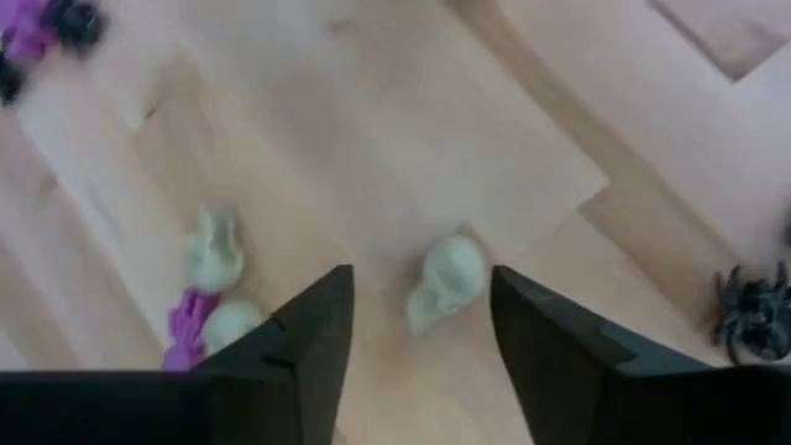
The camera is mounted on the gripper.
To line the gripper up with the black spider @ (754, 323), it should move 0.095 m to the right and 0.012 m down.
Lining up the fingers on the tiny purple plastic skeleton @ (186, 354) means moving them 0.094 m to the left and 0.050 m down.
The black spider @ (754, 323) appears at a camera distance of 0.116 m.
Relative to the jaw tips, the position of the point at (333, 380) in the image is lower.
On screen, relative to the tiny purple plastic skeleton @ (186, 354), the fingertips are higher.
